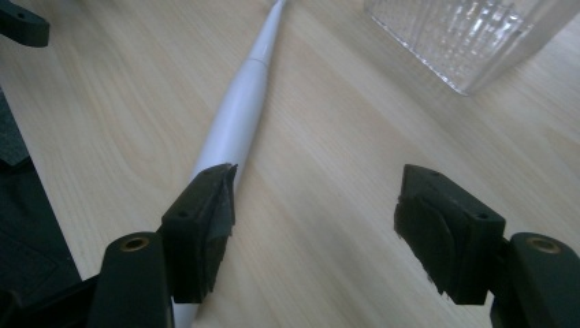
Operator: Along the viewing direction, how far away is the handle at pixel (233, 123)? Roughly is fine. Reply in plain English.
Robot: Along the camera's viewing axis, the handle at pixel (233, 123) is 16 centimeters out.
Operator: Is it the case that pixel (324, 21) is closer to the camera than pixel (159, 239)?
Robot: No
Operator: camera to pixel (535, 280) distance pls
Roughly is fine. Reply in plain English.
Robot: The range from the camera to pixel (535, 280) is 5 centimeters.
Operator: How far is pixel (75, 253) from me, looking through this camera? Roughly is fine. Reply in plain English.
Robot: Seen from the camera, pixel (75, 253) lies at a depth of 16 centimeters.
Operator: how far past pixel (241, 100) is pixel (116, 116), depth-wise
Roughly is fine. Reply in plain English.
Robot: The camera's distance to pixel (116, 116) is greater than its distance to pixel (241, 100) by 3 centimeters.
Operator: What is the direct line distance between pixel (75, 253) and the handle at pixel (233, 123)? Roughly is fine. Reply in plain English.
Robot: The straight-line distance between pixel (75, 253) and the handle at pixel (233, 123) is 11 centimeters.
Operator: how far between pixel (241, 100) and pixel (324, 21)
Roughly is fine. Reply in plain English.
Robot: The distance separating pixel (241, 100) and pixel (324, 21) is roughly 10 centimeters.
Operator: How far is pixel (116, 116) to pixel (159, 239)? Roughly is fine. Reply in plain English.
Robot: The distance of pixel (116, 116) from pixel (159, 239) is about 16 centimeters.
